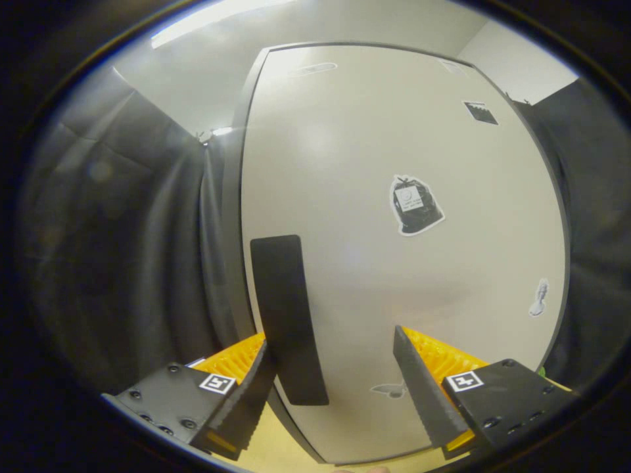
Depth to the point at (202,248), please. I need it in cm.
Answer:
It's 81.1cm away.
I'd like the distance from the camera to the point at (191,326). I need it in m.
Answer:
The camera is 0.624m from the point at (191,326).
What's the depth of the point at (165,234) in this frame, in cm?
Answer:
Around 63.6cm.
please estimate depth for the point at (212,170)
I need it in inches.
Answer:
Close to 35.3in.
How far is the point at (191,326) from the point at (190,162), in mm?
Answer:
My estimate is 771mm.
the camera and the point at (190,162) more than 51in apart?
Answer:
No
